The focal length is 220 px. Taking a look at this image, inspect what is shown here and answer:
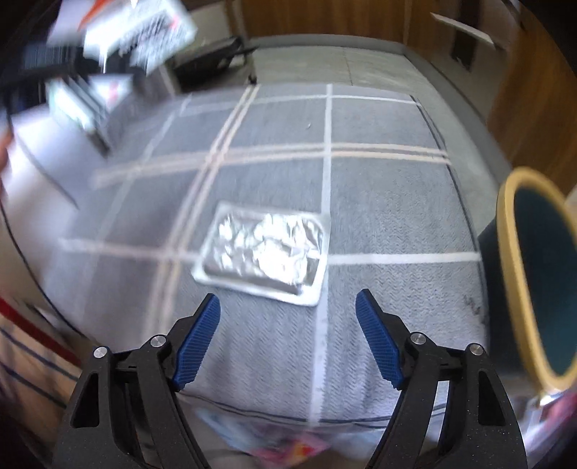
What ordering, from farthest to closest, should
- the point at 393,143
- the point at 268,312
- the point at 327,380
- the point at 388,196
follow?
the point at 393,143 > the point at 388,196 > the point at 268,312 > the point at 327,380

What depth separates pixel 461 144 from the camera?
525mm

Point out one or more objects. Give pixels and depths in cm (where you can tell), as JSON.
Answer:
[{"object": "colourful wrapper", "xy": [284, 447]}, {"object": "bin", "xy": [537, 284]}, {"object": "crumpled silver foil tray", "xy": [267, 252], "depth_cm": 14.9}]

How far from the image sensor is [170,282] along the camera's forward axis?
15.4cm

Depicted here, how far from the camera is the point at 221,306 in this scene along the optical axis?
14.2cm

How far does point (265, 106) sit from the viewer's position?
0.261 meters

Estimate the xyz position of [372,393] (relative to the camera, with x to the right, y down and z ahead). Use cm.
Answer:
(5.1, 9.5, 10.5)

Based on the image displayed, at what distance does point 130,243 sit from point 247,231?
0.413ft

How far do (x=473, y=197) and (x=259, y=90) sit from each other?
563 mm

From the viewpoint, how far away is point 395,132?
213 mm

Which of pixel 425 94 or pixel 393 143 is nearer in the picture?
pixel 393 143

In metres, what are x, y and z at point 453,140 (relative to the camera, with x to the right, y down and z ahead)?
(0.545, -0.325, 0.534)

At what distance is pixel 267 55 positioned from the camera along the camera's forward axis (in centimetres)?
101.2

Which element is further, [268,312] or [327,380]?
[268,312]

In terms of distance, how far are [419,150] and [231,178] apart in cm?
19.9

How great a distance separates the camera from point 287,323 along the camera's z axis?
5.25 inches

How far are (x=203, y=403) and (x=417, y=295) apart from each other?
166 mm

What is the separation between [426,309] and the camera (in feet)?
0.411
